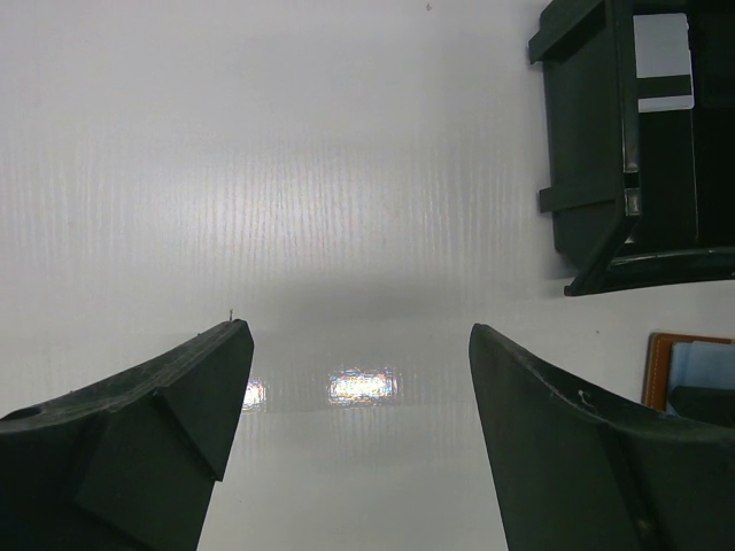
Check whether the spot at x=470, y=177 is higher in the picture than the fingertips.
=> yes
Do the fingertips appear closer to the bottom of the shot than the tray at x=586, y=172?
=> yes
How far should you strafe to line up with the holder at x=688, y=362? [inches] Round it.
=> 8 inches to the right
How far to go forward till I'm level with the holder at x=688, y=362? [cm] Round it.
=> 6 centimetres
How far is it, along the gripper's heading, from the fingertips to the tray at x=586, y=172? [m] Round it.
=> 0.11 metres
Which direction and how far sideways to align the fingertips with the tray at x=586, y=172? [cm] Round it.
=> 11 centimetres to the right
